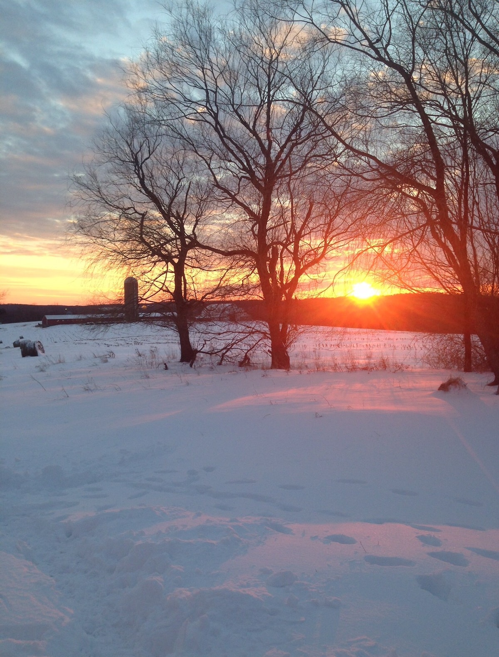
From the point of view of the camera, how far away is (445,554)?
3113mm

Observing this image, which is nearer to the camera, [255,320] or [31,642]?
[31,642]

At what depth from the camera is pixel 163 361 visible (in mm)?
18156

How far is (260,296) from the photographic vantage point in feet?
46.4

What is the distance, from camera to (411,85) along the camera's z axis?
6.57m

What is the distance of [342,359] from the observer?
56.7 ft

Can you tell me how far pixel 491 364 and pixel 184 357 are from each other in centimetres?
1131

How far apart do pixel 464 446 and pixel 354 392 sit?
3350 millimetres

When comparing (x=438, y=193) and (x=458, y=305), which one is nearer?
(x=438, y=193)

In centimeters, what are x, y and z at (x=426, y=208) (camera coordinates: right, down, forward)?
(266, -180, 697)

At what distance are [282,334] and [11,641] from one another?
12335 mm

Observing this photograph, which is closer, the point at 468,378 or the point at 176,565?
the point at 176,565

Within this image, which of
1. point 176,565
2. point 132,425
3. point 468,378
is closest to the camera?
point 176,565

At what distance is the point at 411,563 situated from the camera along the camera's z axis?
3.00 meters

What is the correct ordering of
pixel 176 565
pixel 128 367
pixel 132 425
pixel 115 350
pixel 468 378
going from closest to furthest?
pixel 176 565
pixel 132 425
pixel 468 378
pixel 128 367
pixel 115 350

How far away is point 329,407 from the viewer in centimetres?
696

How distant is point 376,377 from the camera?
10.6m

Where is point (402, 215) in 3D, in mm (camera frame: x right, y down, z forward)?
(2282, -1683, 6934)

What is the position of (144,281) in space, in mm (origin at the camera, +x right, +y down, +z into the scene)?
(-3381, -1505, 15008)

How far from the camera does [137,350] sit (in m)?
21.8

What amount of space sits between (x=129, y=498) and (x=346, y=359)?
13.9 m

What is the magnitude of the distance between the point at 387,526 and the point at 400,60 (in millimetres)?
6542

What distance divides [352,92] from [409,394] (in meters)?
4.97
